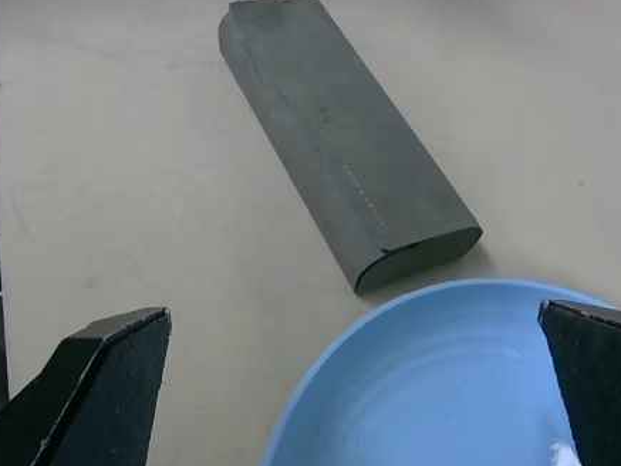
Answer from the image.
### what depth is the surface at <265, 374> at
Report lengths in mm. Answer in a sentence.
The surface at <265, 374> sits about 195 millimeters away.

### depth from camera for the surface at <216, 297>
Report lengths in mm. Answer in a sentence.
That's 208 millimeters.

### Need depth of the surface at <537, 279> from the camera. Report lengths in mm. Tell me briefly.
Close to 238 millimeters.

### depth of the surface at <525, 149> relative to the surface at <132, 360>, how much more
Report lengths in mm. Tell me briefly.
About 197 millimeters.

